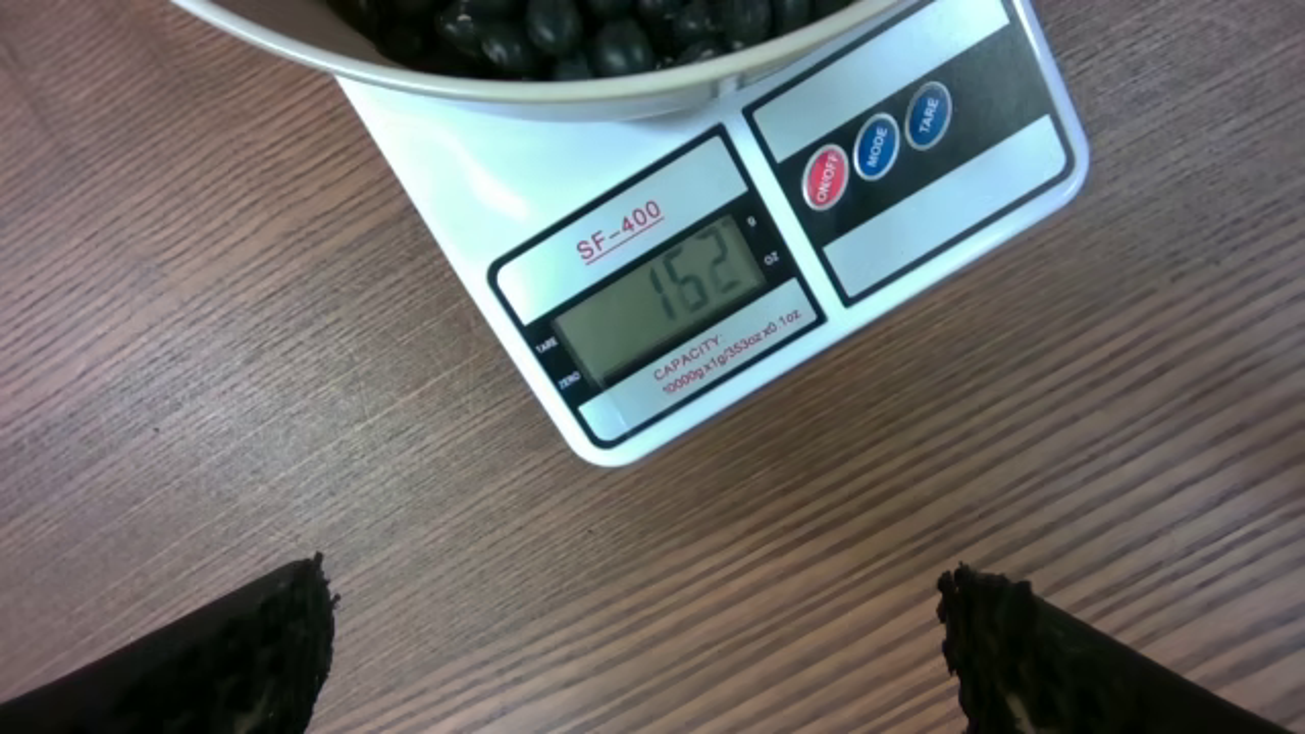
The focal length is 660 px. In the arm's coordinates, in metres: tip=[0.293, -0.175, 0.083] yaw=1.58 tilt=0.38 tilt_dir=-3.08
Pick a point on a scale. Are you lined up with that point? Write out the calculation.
Scale: at (682, 245)
Where the gripper would land: (658, 461)
Offset right in the picture ≈ 0.006 m
Offset up in the picture ≈ 0.058 m
Picture right, in the arm's axes = (cos(yaw), sin(yaw)) = (cos(1.58), sin(1.58)) = (-0.009, 1.000)
Picture up, in the arm's axes = (-sin(yaw), cos(yaw)) = (-1.000, -0.009)
Move = offset right * picture right + offset up * picture up = 0.006 * (-0.009, 1.000) + 0.058 * (-1.000, -0.009) = (-0.058, 0.005) m
Goal = tip + move = (0.293, -0.175) + (-0.058, 0.005) = (0.235, -0.170) m
Distance to move = sqrt((-0.058)^2 + 0.005^2) = 0.058 m
Lined up (within 0.02 m)? 0.058 >= 0.02, so no
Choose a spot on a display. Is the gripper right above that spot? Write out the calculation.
Display: at (645, 312)
Where the gripper would land: (658, 461)
Offset right in the picture ≈ -0.004 m
Offset up in the picture ≈ 0.042 m
Picture right, in the arm's axes = (cos(yaw), sin(yaw)) = (cos(1.58), sin(1.58)) = (-0.009, 1.000)
Picture up, in the arm's axes = (-sin(yaw), cos(yaw)) = (-1.000, -0.009)
Move = offset right * picture right + offset up * picture up = -0.004 * (-0.009, 1.000) + 0.042 * (-1.000, -0.009) = (-0.042, -0.004) m
Goal = tip + move = (0.293, -0.175) + (-0.042, -0.004) = (0.251, -0.179) m
Distance to move = sqrt((-0.042)^2 + (-0.004)^2) = 0.042 m
Lined up (within 0.02 m)? 0.042 >= 0.02, so no
